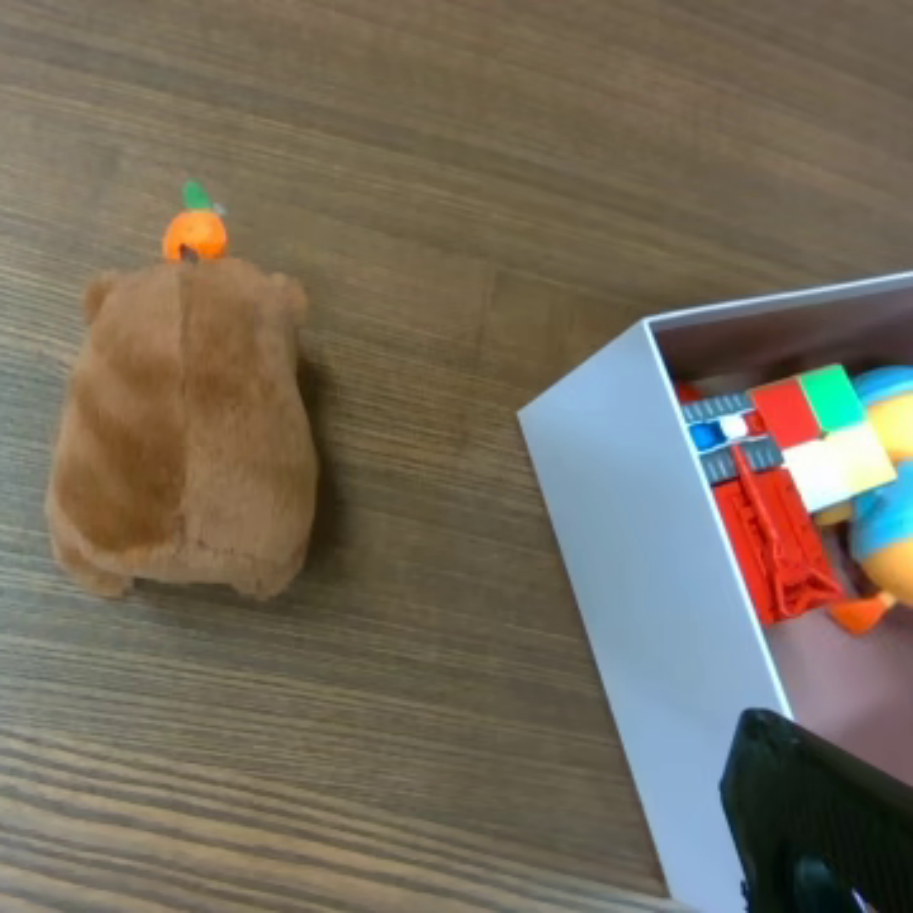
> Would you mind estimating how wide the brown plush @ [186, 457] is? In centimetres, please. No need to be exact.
7
